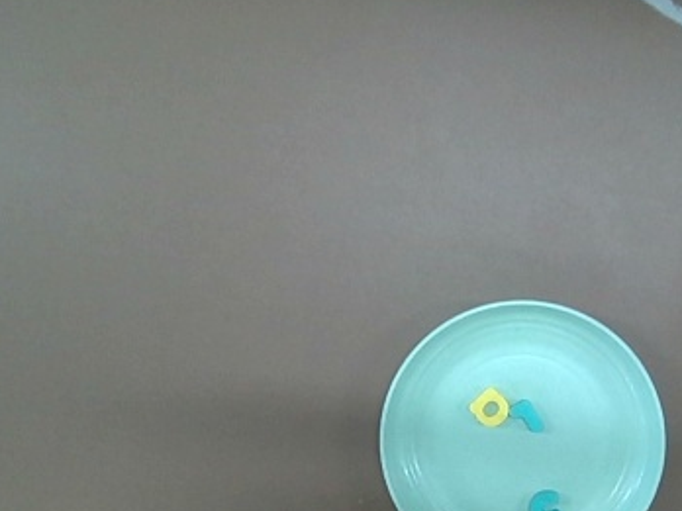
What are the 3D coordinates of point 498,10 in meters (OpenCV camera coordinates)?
(0.112, -0.173, 0.544)

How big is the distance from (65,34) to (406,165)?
0.267m

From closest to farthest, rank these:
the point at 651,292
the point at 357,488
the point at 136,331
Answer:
the point at 651,292
the point at 357,488
the point at 136,331

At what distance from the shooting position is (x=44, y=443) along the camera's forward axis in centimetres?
59.7

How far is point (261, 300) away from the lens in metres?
0.569

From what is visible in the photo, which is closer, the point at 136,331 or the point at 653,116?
the point at 653,116

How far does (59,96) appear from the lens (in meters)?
0.603

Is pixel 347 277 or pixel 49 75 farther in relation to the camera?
pixel 49 75

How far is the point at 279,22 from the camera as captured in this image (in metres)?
0.573

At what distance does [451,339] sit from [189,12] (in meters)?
0.302

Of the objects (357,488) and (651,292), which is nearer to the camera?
(651,292)

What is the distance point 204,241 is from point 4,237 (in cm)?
15.1

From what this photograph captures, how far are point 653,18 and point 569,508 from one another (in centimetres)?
35.3

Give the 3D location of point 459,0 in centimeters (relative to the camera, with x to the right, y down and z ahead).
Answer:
(8.5, -18.0, 54.9)

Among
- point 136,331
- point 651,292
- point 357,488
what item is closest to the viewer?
point 651,292

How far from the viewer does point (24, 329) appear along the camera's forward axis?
1.976 feet

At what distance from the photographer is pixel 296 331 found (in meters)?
0.563

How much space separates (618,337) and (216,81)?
0.340 metres

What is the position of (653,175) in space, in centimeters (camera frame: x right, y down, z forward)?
(22.0, -5.8, 51.8)

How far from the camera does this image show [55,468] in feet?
1.950

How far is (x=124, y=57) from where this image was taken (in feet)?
1.950

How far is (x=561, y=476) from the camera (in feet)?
1.693

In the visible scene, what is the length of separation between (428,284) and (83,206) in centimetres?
26.0
